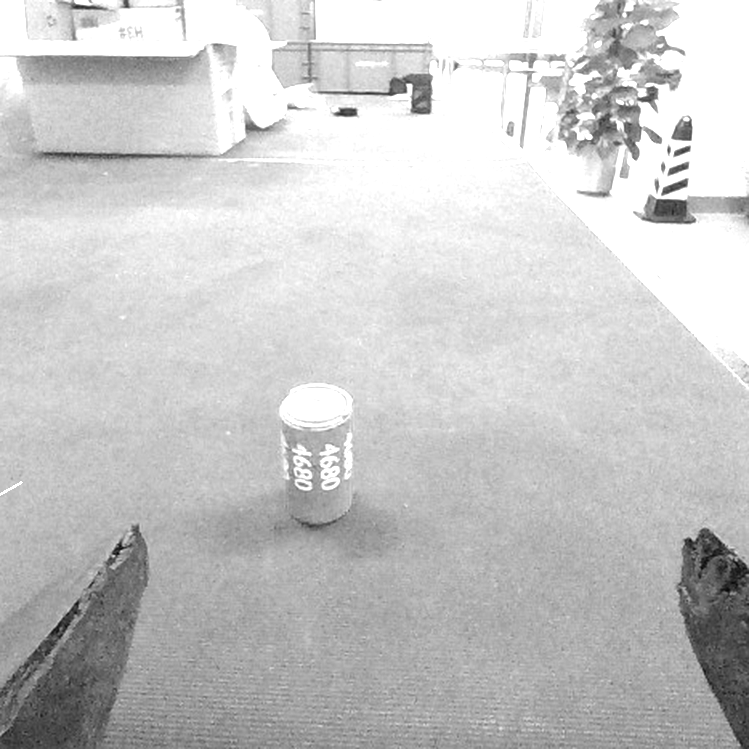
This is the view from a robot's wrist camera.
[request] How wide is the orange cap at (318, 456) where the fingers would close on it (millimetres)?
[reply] about 44 millimetres
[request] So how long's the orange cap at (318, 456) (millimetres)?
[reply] about 90 millimetres
